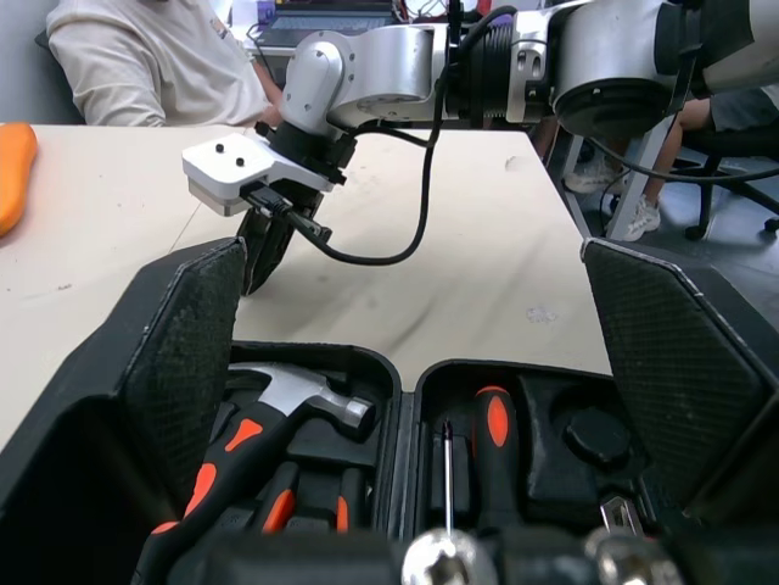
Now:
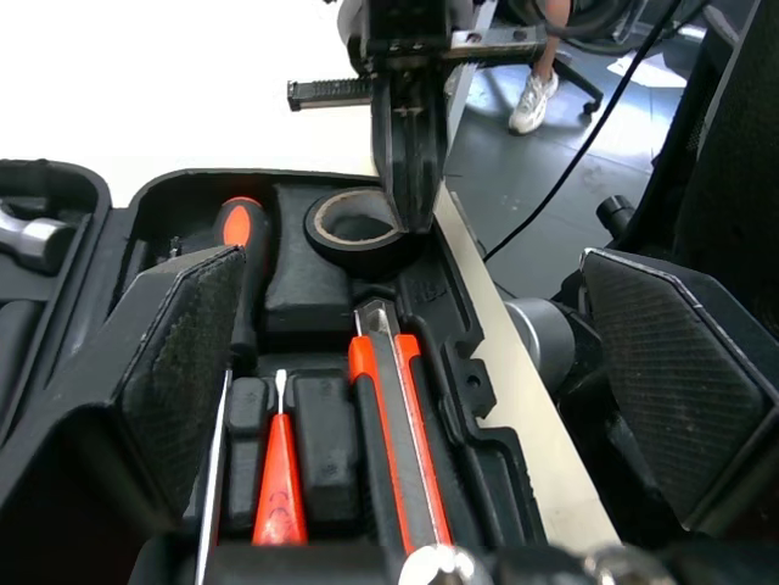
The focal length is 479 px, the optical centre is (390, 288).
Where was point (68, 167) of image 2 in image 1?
[368, 352]
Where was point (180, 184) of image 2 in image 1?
[449, 373]
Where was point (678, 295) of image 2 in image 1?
on the gripper
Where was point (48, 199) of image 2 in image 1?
[348, 373]
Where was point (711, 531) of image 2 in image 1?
on the gripper
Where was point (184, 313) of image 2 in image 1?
on the gripper
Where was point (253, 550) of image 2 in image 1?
on the gripper
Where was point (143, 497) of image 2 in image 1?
on the gripper
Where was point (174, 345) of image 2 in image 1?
on the gripper
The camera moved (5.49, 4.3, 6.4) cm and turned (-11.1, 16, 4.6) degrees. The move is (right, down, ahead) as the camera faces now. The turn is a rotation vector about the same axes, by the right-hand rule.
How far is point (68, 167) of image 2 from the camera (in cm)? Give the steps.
Match in image 1: (368, 352)
Lens distortion: small
Without the rotation = (368, 352) rotated by (11.1, -16, -4.6) degrees = (231, 266)
Shift in x = 231 - 68 = 163 px
Pixels from centre = 231 - 390 = -159 px
Depth = (focal length · move right - pixels from centre · move ahead) / shift = (479 · 5.49 - (-159) · 6.4) / 163 = (2629.71 - (-1017.6)) / 163 = 3647.31 / 163 = 22.4 cm
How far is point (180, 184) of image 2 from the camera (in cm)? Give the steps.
Match in image 1: (449, 373)
Lens distortion: small
Without the rotation = (449, 373) rotated by (11.1, -16, -4.6) degrees = (317, 279)
Shift in x = 317 - 180 = 137 px
Pixels from centre = 317 - 390 = -73 px
Depth = (focal length · move right - pixels from centre · move ahead) / shift = (479 · 5.49 - (-73) · 6.4) / 137 = (2629.71 - (-467.2)) / 137 = 3096.91 / 137 = 22.6 cm
